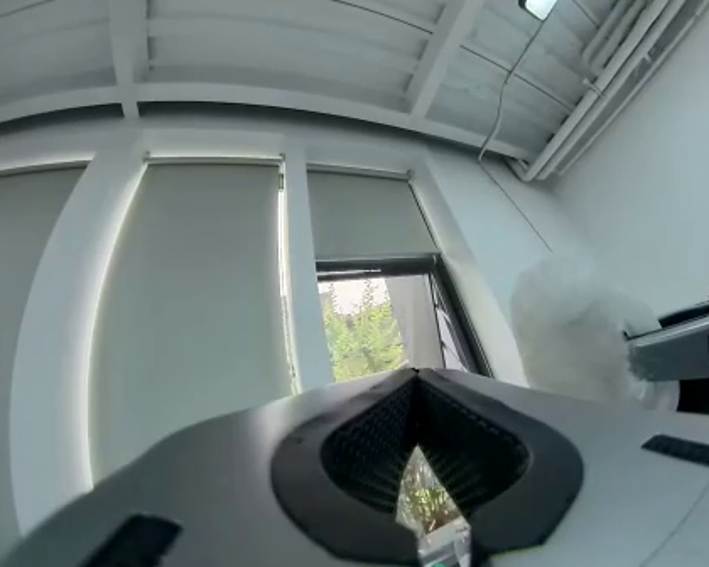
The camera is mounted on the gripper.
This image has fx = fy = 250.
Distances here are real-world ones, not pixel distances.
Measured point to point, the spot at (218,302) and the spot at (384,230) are 86.1 cm apart.
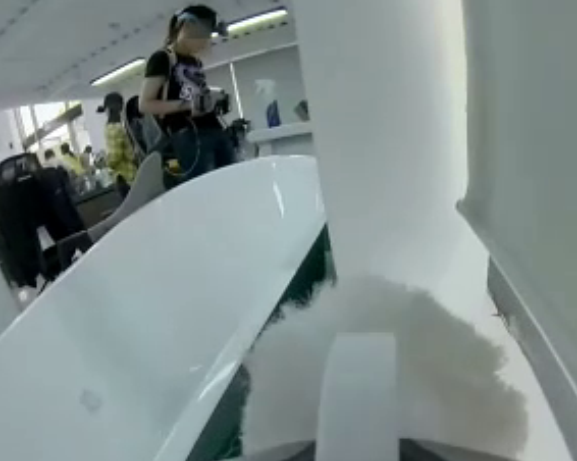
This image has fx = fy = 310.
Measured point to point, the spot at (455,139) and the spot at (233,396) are 35.7 cm apart.
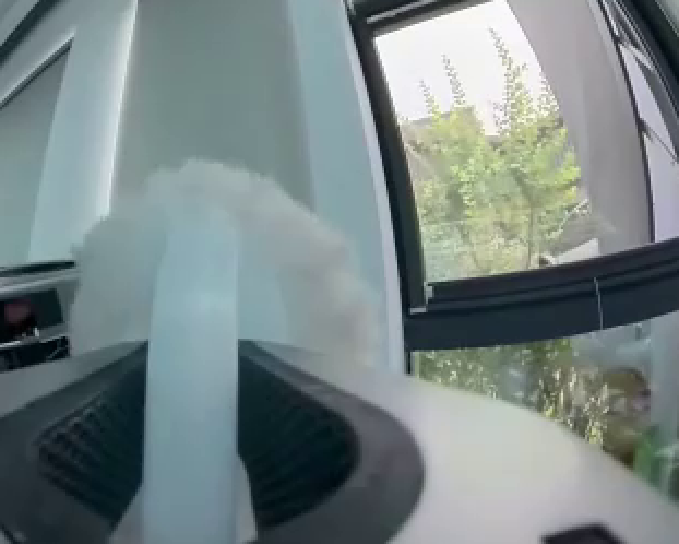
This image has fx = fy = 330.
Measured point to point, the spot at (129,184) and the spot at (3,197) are 123.1 cm apart.
